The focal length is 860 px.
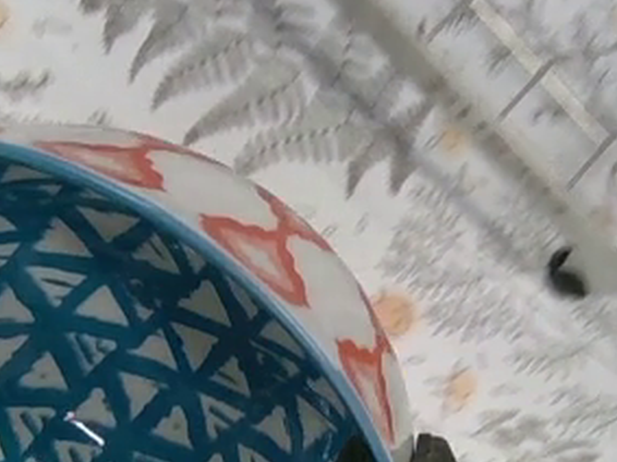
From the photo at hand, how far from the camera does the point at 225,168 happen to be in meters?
0.133

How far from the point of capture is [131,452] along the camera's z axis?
184 millimetres

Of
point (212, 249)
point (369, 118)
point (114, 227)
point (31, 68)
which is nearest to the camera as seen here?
point (212, 249)

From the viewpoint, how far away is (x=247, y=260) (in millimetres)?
111

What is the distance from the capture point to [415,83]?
1.172ft

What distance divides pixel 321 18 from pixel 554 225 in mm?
130

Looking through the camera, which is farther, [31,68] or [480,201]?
[480,201]

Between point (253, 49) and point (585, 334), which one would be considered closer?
point (253, 49)

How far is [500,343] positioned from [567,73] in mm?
121

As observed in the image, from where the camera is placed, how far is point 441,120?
0.359m

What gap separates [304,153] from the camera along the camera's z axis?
347 mm

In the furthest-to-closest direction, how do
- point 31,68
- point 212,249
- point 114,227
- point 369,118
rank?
point 369,118, point 31,68, point 114,227, point 212,249

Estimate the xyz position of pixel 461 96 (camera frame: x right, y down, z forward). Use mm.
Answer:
(64, -55, 361)

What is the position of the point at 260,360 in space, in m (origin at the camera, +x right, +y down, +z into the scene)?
(-0.009, 0.026, 0.173)

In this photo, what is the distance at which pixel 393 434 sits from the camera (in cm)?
11.9

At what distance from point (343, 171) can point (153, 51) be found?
0.273 feet

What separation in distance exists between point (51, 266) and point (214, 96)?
17.7cm

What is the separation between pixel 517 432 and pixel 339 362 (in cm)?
27.7

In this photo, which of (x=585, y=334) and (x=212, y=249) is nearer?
(x=212, y=249)

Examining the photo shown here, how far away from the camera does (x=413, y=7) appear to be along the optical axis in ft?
1.173

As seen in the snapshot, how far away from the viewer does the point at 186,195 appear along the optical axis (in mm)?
116

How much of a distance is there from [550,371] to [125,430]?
23.5cm

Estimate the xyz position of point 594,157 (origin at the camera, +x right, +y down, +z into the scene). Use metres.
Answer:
(0.126, -0.032, 0.374)
